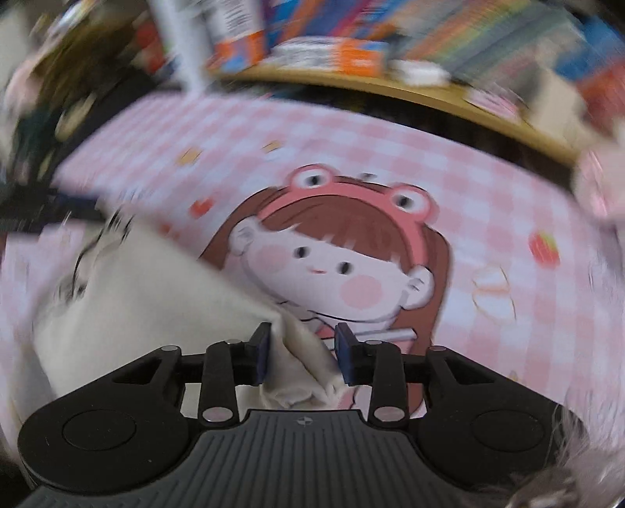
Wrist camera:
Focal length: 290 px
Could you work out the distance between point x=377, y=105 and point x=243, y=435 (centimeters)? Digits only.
40.8
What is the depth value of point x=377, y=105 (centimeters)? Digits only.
35.2
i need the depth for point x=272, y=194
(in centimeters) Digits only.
27.8
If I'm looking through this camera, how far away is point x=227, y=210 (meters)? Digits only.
0.274
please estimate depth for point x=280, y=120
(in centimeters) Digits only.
35.1
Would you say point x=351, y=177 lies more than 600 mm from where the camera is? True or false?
false
